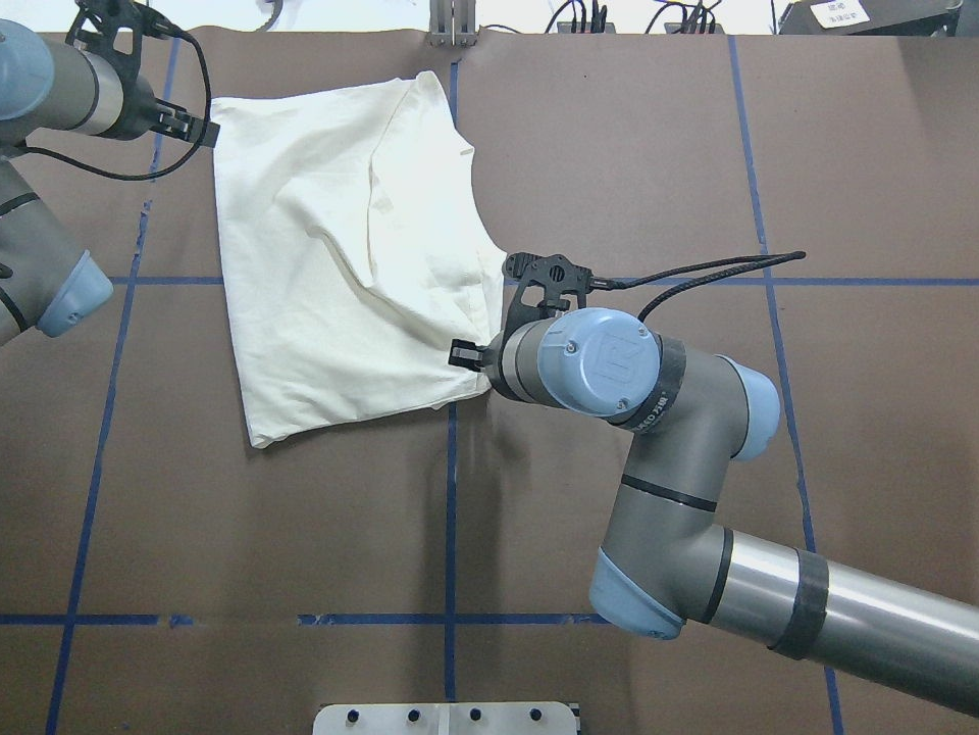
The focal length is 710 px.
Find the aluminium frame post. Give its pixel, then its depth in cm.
(451, 22), 99.0 cm
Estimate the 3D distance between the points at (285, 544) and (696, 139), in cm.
74.9
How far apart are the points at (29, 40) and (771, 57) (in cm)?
92.9
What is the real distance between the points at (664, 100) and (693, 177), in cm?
13.0
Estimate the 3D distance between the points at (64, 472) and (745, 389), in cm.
72.7
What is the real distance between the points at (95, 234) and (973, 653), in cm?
100.2
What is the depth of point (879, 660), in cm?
49.7
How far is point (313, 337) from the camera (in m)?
0.845
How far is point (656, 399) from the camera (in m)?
0.525
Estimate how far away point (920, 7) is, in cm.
112.1
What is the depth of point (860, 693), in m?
0.737
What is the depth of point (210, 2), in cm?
119.7
